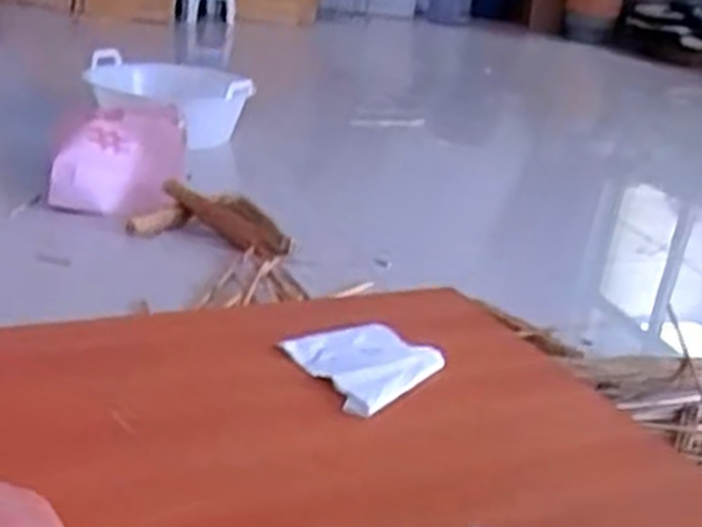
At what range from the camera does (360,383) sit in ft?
3.255

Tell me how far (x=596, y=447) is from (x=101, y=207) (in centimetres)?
141.2

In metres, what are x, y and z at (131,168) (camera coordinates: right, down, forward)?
(-0.473, -0.200, 2.162)

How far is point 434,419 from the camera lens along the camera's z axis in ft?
3.346

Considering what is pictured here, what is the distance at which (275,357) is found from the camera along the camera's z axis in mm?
1052

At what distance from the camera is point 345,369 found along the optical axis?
1.037 meters

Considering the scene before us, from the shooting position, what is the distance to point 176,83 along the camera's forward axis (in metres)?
2.727

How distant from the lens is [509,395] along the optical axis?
1.025 metres

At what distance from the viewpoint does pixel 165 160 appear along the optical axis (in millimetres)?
2179

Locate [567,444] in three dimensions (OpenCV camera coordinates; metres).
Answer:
(0.222, 0.187, 0.988)

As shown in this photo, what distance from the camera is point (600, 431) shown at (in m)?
0.988

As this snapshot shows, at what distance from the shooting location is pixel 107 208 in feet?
6.918

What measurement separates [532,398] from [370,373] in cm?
17.2

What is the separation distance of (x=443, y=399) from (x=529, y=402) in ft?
0.295

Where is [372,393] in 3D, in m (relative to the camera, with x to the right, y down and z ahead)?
(0.022, 0.132, 0.974)
